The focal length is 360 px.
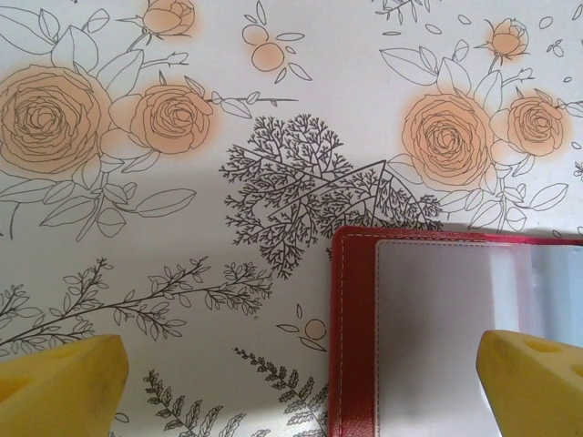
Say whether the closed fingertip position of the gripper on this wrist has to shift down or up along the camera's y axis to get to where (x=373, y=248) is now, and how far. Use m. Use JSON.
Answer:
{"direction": "up", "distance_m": 0.024}

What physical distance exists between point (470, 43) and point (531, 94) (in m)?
0.034

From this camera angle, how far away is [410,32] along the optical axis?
145mm

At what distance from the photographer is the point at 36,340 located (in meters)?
0.111

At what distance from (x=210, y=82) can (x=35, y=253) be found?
3.26 inches

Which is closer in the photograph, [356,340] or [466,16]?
[356,340]

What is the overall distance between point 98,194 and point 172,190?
2.4cm

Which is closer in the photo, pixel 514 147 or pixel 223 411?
pixel 223 411

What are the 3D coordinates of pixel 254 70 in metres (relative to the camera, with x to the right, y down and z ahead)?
(-0.015, -0.056, 0.133)

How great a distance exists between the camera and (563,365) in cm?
6.9

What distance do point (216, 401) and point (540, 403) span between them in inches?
3.59

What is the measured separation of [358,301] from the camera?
0.123 metres

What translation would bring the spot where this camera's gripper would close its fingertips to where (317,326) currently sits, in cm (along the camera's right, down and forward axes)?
(0.6, 0.3, 3.1)

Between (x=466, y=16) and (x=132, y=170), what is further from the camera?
(x=466, y=16)

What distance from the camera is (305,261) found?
0.416ft

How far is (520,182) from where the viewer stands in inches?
5.66

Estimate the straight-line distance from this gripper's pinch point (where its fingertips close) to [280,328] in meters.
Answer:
0.030

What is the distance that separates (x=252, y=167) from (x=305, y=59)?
1.88 inches

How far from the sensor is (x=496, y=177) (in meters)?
0.142

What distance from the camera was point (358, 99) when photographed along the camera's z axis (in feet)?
0.452

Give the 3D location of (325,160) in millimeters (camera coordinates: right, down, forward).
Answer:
(12, -22, 133)

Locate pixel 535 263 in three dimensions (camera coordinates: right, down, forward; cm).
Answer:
(9.3, 1.7, 13.6)

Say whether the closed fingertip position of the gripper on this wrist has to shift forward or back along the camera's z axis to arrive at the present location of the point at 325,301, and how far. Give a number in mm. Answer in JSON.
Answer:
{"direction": "forward", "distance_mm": 32}

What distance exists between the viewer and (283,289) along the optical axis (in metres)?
0.124

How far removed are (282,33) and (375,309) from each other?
0.110 metres
